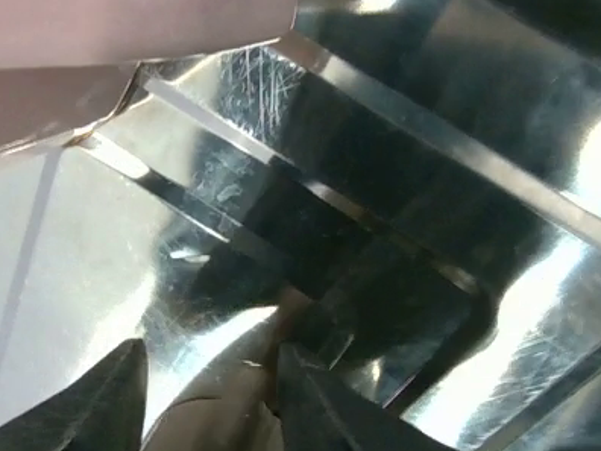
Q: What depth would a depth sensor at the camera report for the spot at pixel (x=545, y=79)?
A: 11.1cm
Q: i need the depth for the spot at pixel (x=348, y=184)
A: 12.9cm
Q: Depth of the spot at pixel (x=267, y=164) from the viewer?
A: 13.2cm
